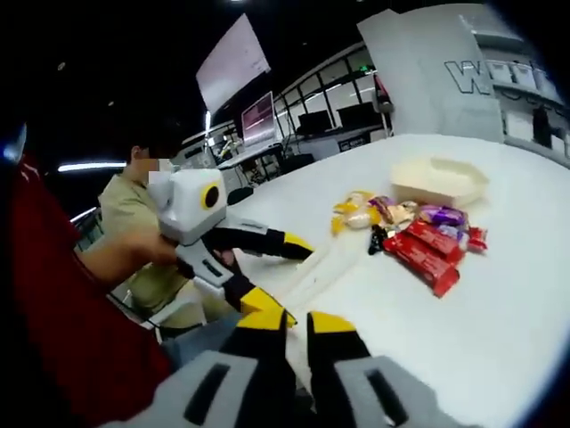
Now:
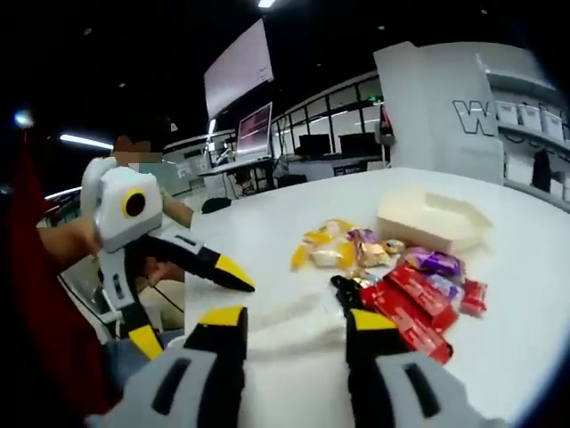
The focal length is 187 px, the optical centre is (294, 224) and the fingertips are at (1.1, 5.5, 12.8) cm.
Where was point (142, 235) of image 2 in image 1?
[213, 227]
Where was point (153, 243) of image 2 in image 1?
[224, 233]
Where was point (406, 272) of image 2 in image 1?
[420, 225]
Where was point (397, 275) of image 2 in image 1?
[413, 229]
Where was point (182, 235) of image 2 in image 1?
[246, 222]
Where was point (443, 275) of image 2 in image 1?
[450, 224]
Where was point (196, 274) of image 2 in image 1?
[264, 253]
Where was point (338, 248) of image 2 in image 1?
[366, 213]
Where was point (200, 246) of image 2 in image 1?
[266, 228]
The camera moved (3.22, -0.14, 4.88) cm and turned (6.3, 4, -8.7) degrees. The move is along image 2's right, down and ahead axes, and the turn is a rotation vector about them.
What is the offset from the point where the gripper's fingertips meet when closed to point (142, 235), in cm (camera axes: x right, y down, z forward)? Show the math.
In image 1: (213, 227)
Lens distortion: too large to triangulate
Estimated depth ≈ 14.7 cm
Right of the camera ≈ -16.0 cm
Down from the camera ≈ 1.2 cm
Offset = (right, down, depth) - fingertips = (-16.0, 1.2, 14.7) - (1.1, 5.5, 12.8) = (-17.1, -4.3, 1.9) cm
Would closing now pinch that exact spot? no
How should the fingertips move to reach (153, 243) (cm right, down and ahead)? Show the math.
In image 1: (224, 233)
Lens distortion: too large to triangulate
Estimated depth ≈ 15.9 cm
Right of the camera ≈ -15.2 cm
Down from the camera ≈ 2.1 cm
Offset = (right, down, depth) - fingertips = (-15.2, 2.1, 15.9) - (1.1, 5.5, 12.8) = (-16.3, -3.4, 3.1) cm
Would closing now pinch that exact spot? no
